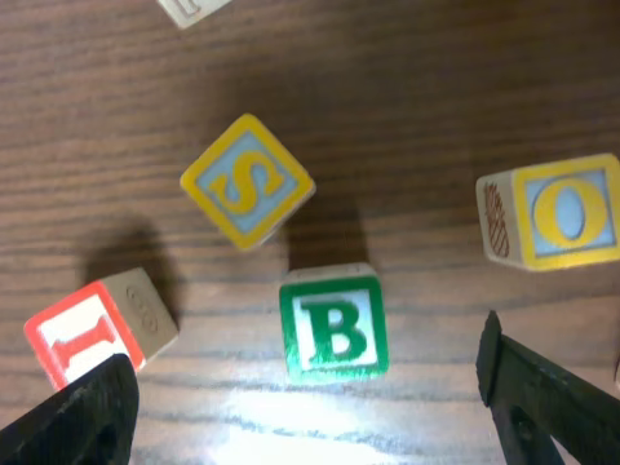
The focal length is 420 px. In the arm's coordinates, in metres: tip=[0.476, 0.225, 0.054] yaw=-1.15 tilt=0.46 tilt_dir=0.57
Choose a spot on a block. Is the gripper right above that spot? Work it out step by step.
Block: pixel (246, 181)
Spot straight below the gripper: (305, 353)
Gap right in the image ≈ -0.017 m
Gap up in the image ≈ 0.050 m
Image right, in the arm's axes = (cos(yaw), sin(yaw)) = (cos(-1.15), sin(-1.15)) = (0.408, -0.913)
Image up, in the arm's axes = (-sin(yaw), cos(yaw)) = (0.913, 0.408)
Move = gap right * image right + gap up * image up = -0.017 * (0.408, -0.913) + 0.050 * (0.913, 0.408) = (0.039, 0.036) m
New position = tip + move = (0.476, 0.225) + (0.039, 0.036) = (0.515, 0.261) m
Distance to move = sqrt(0.039^2 + 0.036^2) = 0.053 m
Lined up (within 0.02 m)? 0.053 >= 0.02, so no
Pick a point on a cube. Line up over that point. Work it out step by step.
Cube: pixel (332, 311)
Spot straight below the gripper: (305, 353)
Gap right in the image ≈ 0.008 m
Gap up in the image ≈ 0.013 m
Image right, in the arm's axes = (cos(yaw), sin(yaw)) = (cos(-1.15), sin(-1.15)) = (0.408, -0.913)
Image up, in the arm's axes = (-sin(yaw), cos(yaw)) = (0.913, 0.408)
Move = gap right * image right + gap up * image up = 0.008 * (0.408, -0.913) + 0.013 * (0.913, 0.408) = (0.015, -0.002) m
New position = tip + move = (0.476, 0.225) + (0.015, -0.002) = (0.491, 0.223) m
Distance to move = sqrt(0.015^2 + (-0.002)^2) = 0.015 m
Already lined up (within 0.02 m)? 0.015 < 0.02, so yes
